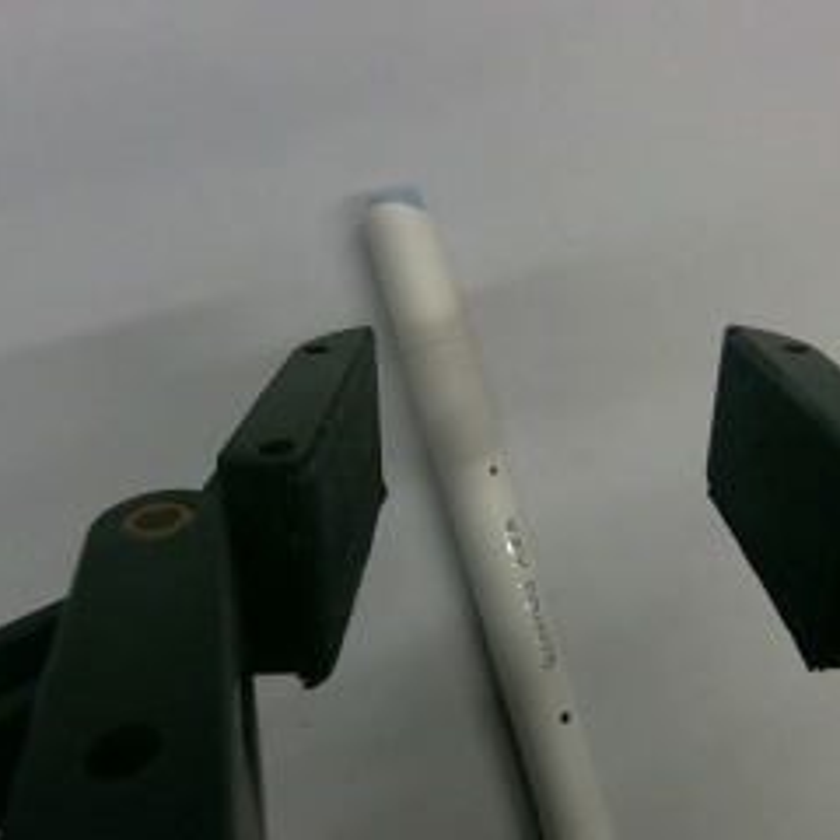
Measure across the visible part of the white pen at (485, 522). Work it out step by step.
Actual size ≈ 1.3 cm
Edges: (451, 533), (515, 514)
Size in the image = √((515 − 451)² + (533 − 514)²) = 67 px
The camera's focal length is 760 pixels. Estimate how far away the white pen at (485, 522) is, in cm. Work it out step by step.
Depth = focal length × actual size ÷ size in the image = 760 × 1.3 ÷ 67 = 14.7 cm
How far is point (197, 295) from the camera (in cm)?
13.6
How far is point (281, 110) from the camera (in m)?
0.140
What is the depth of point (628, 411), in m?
0.156
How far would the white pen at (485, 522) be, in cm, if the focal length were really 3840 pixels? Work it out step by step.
Depth = focal length × actual size ÷ size in the image = 3840 × 1.3 ÷ 67 = 74.5 cm
